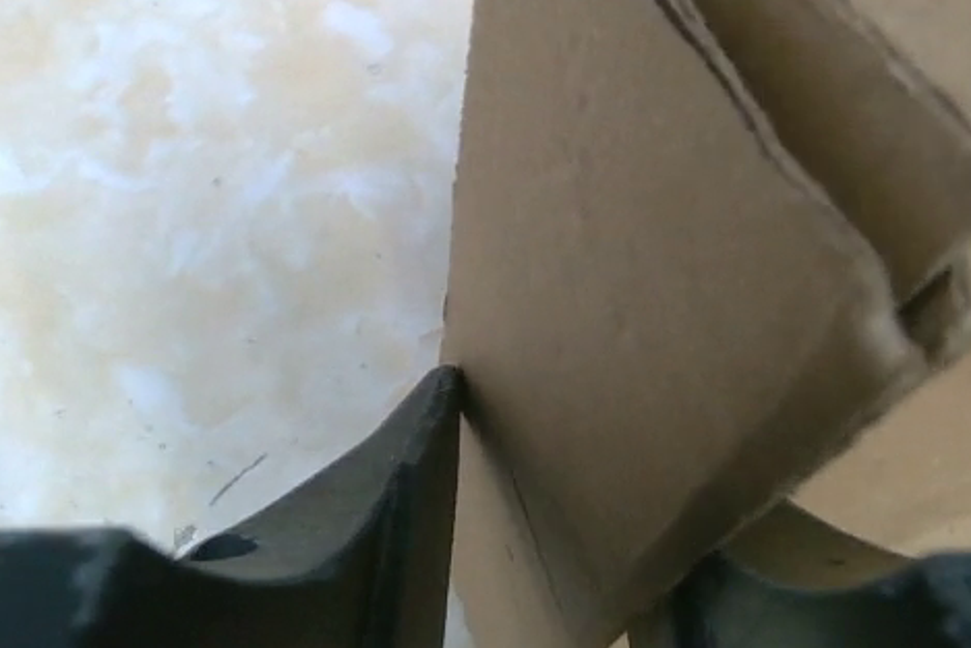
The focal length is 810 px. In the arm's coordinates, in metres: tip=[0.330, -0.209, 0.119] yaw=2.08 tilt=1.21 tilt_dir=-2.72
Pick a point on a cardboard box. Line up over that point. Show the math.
Cardboard box: at (831, 81)
Where the gripper would land: (545, 393)
Error right in the image ≈ -0.001 m
Error up in the image ≈ 0.002 m
Image right, in the arm's axes = (cos(yaw), sin(yaw)) = (cos(2.08), sin(2.08)) = (-0.487, 0.873)
Image up, in the arm's axes = (-sin(yaw), cos(yaw)) = (-0.873, -0.487)
Move = error right × image right + error up × image up = -0.001 × (-0.487, 0.873) + 0.002 × (-0.873, -0.487) = (-0.001, -0.002) m
Target = tip + move = (0.330, -0.209) + (-0.001, -0.002) = (0.329, -0.211) m
Length of the move = √((-0.001)² + (-0.002)²) = 0.002 m
Lined up before moving (within 0.02 m)? 0.002 < 0.02, so yes
